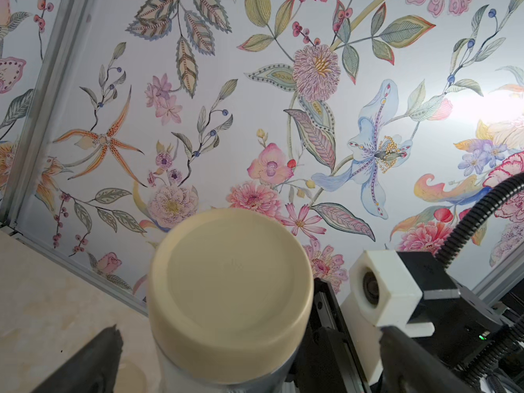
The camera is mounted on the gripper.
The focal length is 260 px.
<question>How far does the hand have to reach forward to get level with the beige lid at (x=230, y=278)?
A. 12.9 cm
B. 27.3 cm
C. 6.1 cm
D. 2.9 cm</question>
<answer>D.</answer>
